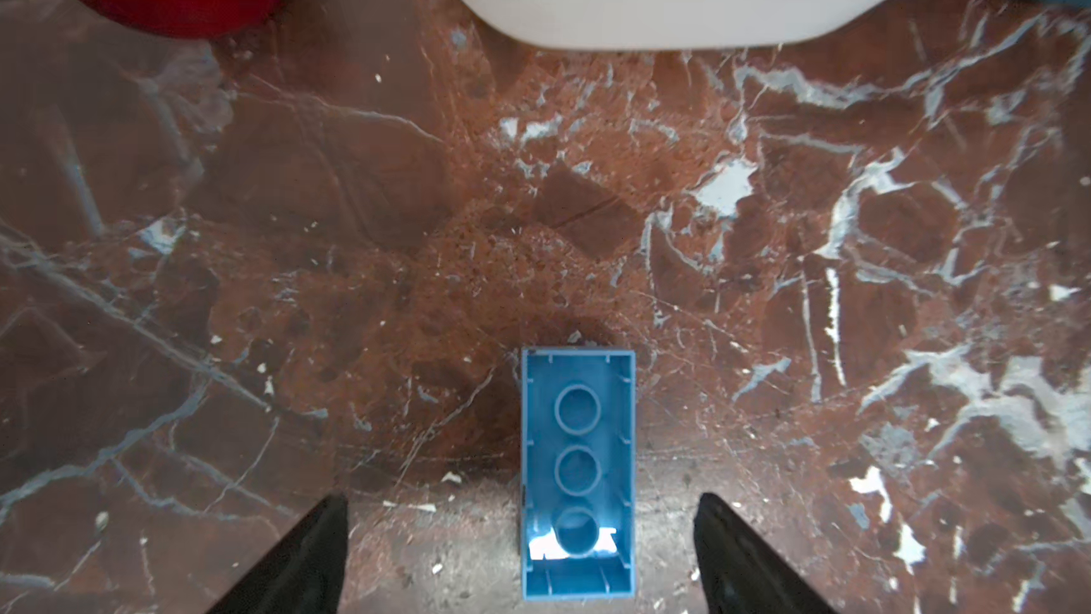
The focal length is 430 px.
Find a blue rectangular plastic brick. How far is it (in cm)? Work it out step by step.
Position in the image: (579, 384)
Edge pixels: (522, 474), (634, 473)
Apparent span = sqrt((634 - 522)^2 + (474 - 473)^2) = 112 px
True span ≈ 3.2 cm
Distance from the camera = focal length * true span / apparent span = 430 * 3.2 / 112 = 12.3 cm
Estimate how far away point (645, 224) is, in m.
0.13
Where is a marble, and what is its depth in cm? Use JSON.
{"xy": [254, 242], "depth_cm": 12.7}
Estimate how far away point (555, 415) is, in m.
0.12
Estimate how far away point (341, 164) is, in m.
0.13
